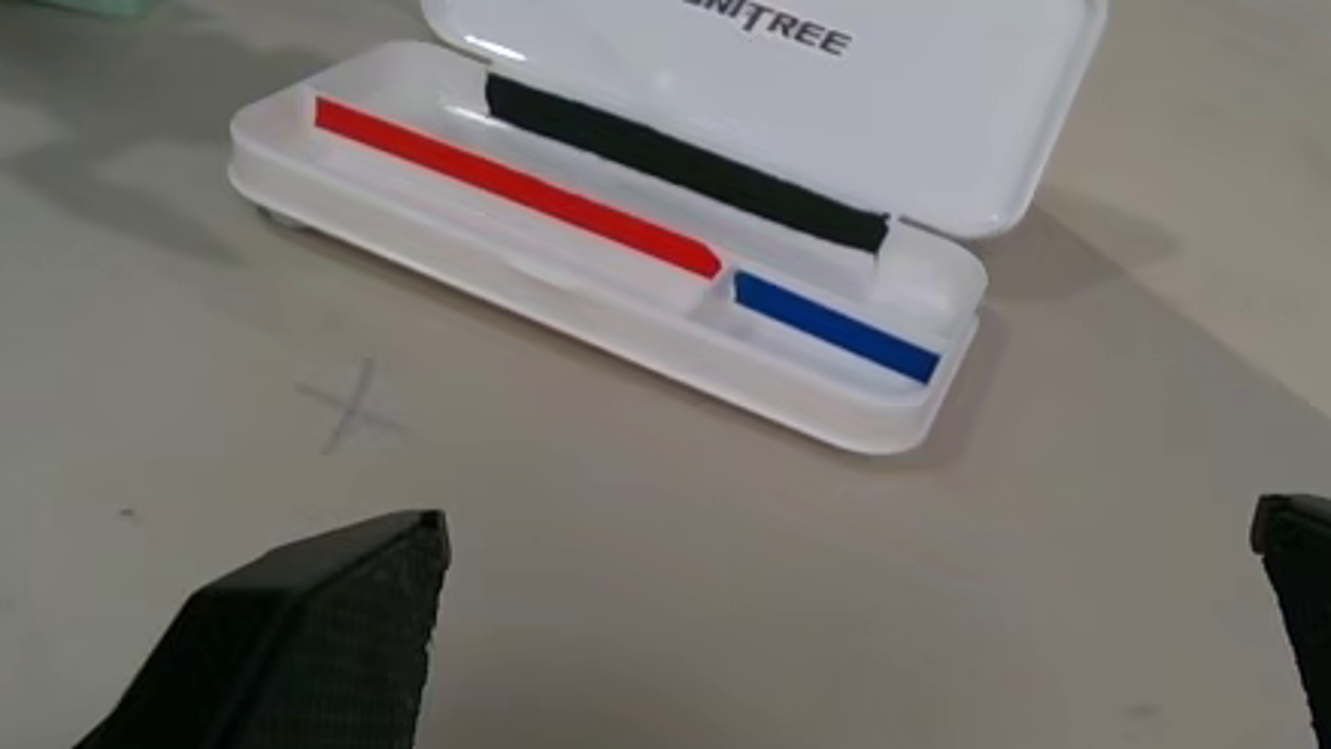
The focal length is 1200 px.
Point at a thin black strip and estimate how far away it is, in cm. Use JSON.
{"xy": [544, 113], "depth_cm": 33.5}
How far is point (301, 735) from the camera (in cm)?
7.1
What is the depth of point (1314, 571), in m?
0.092
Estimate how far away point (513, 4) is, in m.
0.319
